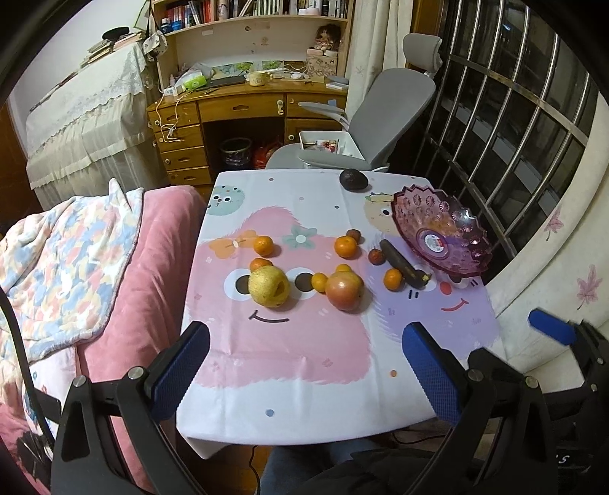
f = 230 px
Given the spot at <155, 375> and the spot at <412, 259>, return the one farther from the camera. Reply in plain English.
It would be the spot at <412, 259>.
Distance of the spot at <299, 172> from the lens? Roughly is fine. Reply in plain English.
Looks like 25 inches.
What's the z-distance of the spot at <340, 381> from the camera? Roughly is fine. Reply in plain English.
Its depth is about 13 inches.
